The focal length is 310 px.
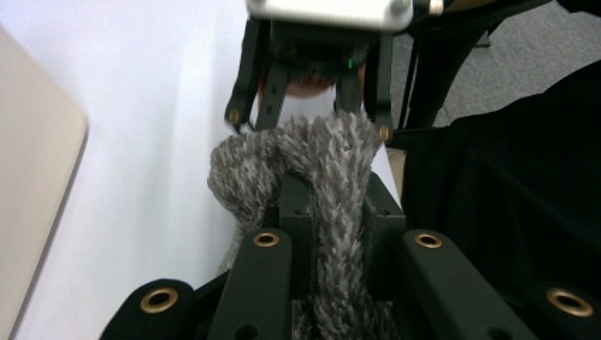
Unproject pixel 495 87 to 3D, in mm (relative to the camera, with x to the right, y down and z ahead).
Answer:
(762, -327, 1197)

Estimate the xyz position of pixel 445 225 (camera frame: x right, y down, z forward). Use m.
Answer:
(0.169, 0.065, 0.359)

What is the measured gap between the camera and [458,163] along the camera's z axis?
38.8 cm

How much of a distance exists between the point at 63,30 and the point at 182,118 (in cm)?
20.1

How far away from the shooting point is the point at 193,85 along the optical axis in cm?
33.6

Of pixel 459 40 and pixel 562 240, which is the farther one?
pixel 459 40

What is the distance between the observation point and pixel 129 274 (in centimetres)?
25.6

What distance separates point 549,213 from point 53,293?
0.441m

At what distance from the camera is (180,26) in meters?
0.372

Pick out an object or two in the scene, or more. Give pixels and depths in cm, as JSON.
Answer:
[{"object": "pouch", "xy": [333, 213], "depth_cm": 8.5}]

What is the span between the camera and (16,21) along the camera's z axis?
14.48 inches

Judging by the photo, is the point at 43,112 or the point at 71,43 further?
the point at 71,43

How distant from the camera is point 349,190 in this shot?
3.42 inches

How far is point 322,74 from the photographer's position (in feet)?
0.549

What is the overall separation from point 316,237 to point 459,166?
0.354 meters

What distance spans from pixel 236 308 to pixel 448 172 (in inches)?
15.46

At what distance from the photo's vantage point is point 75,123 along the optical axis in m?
0.289

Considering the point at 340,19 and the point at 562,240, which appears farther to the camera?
the point at 562,240
